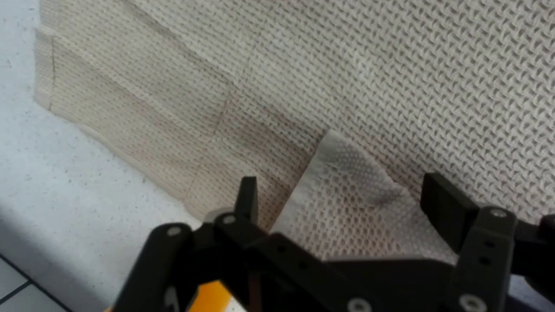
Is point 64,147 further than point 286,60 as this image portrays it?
Yes

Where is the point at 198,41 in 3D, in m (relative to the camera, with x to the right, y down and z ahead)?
(-0.049, -0.067, 0.191)

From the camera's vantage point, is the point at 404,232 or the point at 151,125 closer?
the point at 404,232

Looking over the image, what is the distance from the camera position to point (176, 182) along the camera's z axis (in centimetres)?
23.9

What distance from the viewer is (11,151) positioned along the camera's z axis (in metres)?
0.29

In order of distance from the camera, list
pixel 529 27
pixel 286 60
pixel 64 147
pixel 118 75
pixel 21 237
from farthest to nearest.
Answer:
pixel 21 237 > pixel 64 147 > pixel 118 75 > pixel 286 60 > pixel 529 27

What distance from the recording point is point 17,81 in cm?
26.0

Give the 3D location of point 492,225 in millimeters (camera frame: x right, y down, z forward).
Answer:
(70, 24, 104)

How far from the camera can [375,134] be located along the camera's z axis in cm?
17.4

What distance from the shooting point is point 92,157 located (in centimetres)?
26.1

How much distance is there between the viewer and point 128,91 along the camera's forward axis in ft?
0.73

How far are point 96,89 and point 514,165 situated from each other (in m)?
0.27

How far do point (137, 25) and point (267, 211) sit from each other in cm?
14.8

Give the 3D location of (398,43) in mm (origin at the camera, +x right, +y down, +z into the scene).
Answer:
(58, -54, 155)

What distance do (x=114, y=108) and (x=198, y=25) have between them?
0.319ft

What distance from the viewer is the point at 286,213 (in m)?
0.20

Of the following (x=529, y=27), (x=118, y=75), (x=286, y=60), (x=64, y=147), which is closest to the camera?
(x=529, y=27)

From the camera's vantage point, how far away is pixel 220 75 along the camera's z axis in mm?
195

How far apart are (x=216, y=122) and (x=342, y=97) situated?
0.08 m

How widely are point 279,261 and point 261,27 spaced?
0.441 ft

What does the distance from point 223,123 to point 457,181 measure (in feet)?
0.46

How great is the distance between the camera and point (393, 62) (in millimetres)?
159
